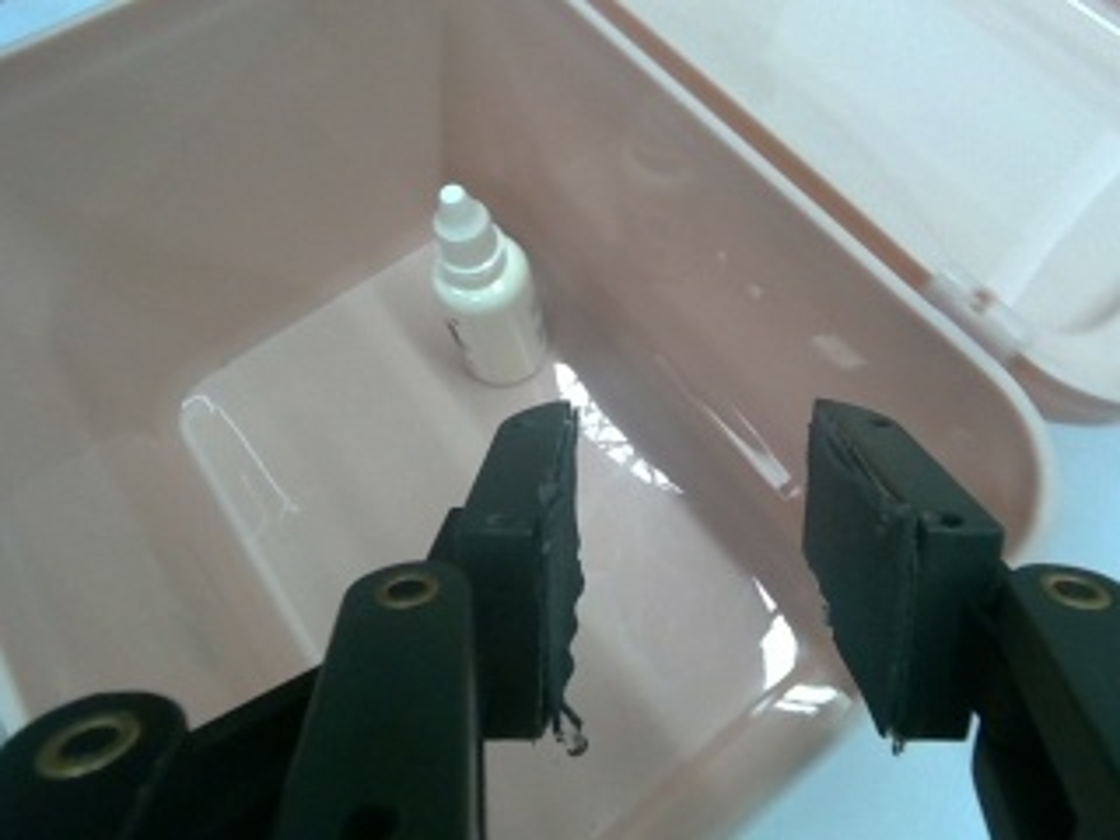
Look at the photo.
**What width must the gripper clear to close on the small white bottle at <484, 271> in centimetres?**
~2.8 centimeters

**Looking at this photo, what's the depth of the small white bottle at <484, 271> in centimetres?**
~21.9 centimeters

**Give an estimate of the distance between the lid at <1090, 162> and the small white bottle at <484, 271>. In centimetres, please.**
~16.7 centimeters

